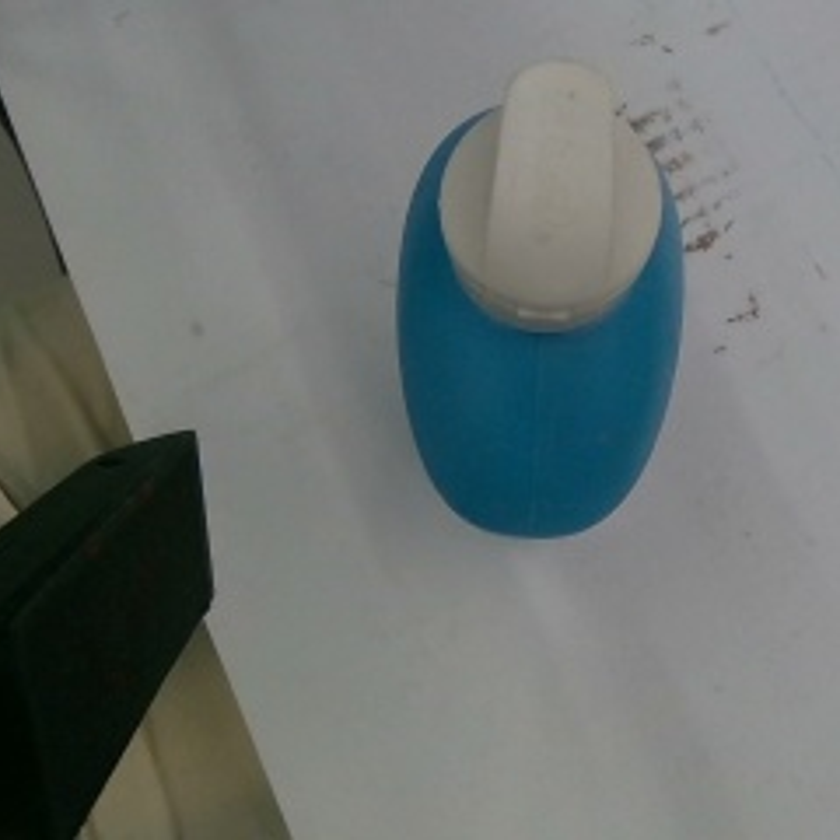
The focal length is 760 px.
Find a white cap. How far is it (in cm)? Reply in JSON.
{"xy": [551, 187], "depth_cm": 10.3}
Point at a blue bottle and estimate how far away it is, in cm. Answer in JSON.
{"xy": [540, 264], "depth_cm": 10.7}
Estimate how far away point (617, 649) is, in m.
0.285
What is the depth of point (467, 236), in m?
0.111
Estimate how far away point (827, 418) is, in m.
0.294
